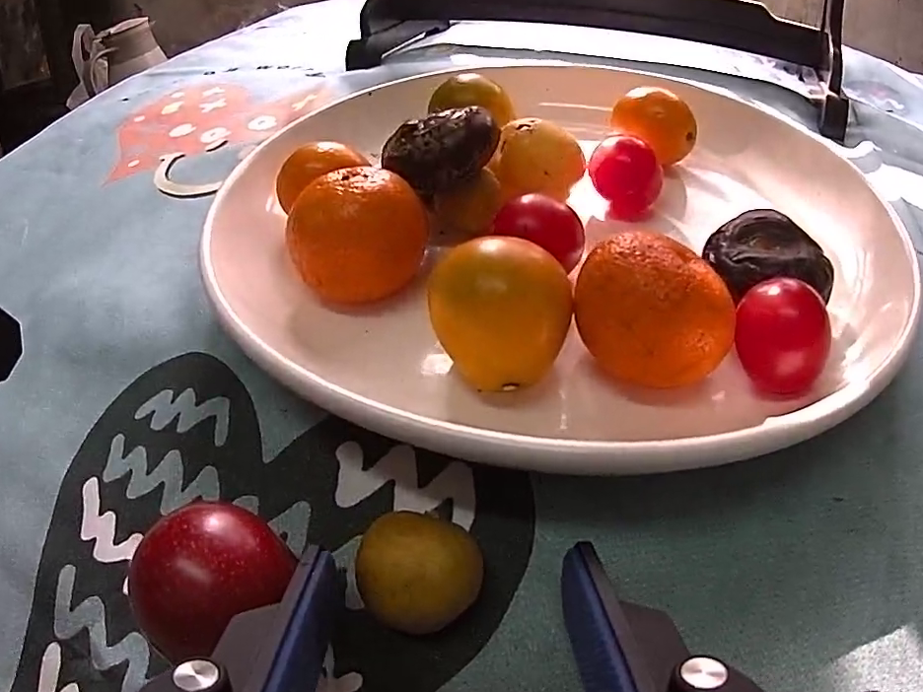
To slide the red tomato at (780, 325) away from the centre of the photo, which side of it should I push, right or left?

left

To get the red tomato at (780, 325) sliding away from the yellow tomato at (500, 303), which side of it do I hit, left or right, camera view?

left

